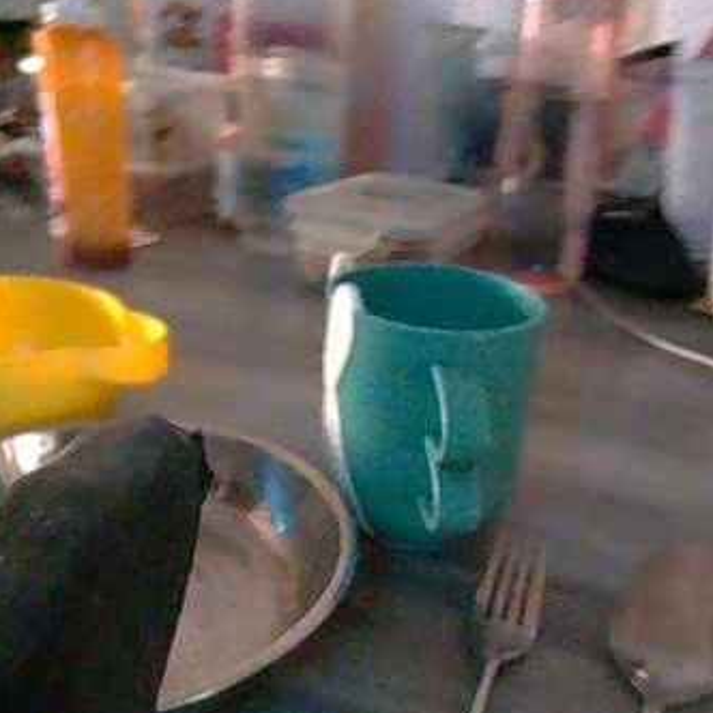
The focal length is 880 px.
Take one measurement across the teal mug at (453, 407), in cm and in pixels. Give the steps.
Actual size ≈ 6.9 cm
Edge pixels: (325, 398), (524, 412)
Apparent size = √((524 - 325)² + (412 - 398)²) = 199 px
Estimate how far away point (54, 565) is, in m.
0.07
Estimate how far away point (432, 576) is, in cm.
30.8
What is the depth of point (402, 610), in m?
0.29
